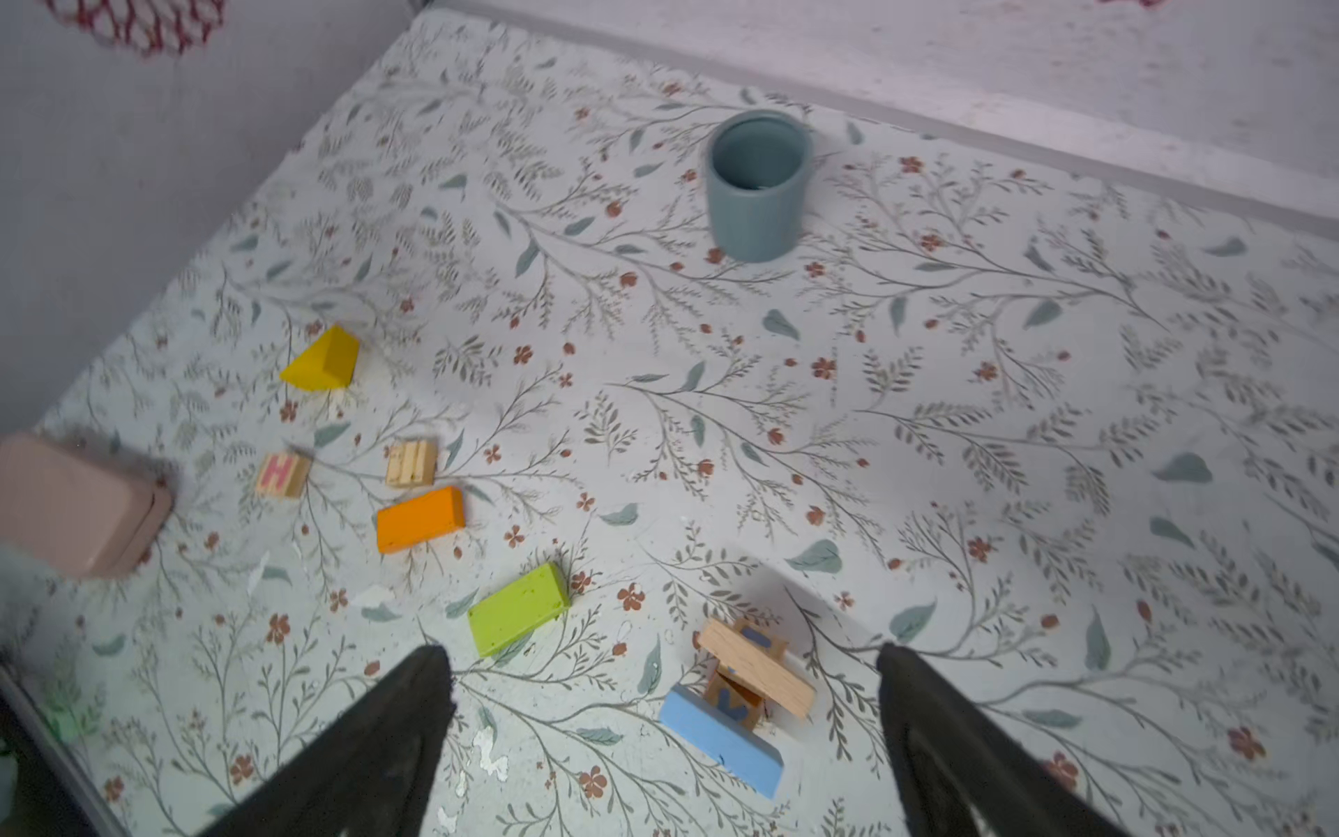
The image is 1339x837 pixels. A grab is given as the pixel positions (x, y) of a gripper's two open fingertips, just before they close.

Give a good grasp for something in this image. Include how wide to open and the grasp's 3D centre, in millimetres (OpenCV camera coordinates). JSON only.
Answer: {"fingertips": [[705, 765], [737, 688]], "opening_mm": 38, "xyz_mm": [30, 158, 248]}

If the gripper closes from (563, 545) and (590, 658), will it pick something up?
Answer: No

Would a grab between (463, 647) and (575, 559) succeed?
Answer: Yes

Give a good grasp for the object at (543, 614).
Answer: [[510, 570], [536, 651]]

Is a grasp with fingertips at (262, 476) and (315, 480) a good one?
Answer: Yes

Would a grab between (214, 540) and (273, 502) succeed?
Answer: No

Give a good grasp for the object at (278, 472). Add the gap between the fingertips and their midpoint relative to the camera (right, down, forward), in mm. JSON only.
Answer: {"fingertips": [[253, 491], [326, 469]], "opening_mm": 62, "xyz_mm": [-297, 54, 369]}

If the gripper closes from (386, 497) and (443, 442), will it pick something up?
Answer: Yes

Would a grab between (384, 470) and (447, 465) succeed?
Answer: Yes

